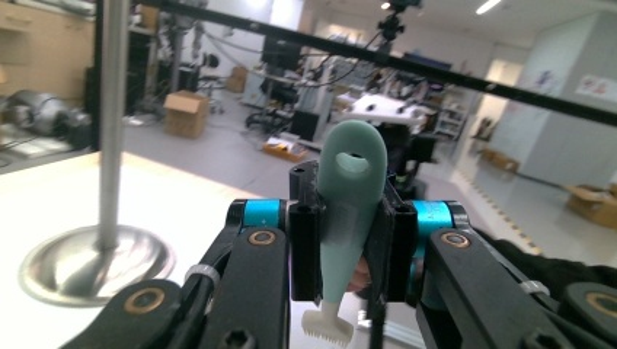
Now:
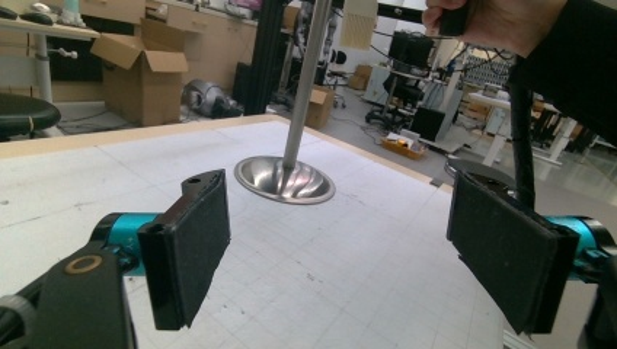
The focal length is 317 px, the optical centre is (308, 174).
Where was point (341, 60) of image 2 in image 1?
[214, 63]
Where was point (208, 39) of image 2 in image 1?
[37, 39]
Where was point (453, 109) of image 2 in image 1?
[326, 111]
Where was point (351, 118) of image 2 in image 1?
[230, 124]
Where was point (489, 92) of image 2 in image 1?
[355, 93]
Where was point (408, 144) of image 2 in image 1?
[287, 148]
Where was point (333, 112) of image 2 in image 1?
[211, 119]
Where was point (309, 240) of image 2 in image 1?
out of view
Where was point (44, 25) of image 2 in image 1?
out of view
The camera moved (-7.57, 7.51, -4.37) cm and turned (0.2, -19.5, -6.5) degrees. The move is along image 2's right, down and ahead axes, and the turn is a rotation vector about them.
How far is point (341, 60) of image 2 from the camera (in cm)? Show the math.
In image 1: (214, 63)
Lens distortion: small
Without the rotation = (214, 63) rotated by (-0.2, 19.5, 6.5) degrees = (337, 64)
Parallax in x = 337 − 341 = -4 px, too small to triangulate
Depth ≈ 402.1 cm
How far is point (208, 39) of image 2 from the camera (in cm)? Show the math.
In image 1: (37, 39)
Lens distortion: small
Without the rotation = (37, 39) rotated by (-0.2, 19.5, 6.5) degrees = (199, 45)
Parallax in x = 199 − 208 = -9 px, too small to triangulate
Depth ≈ 287.3 cm
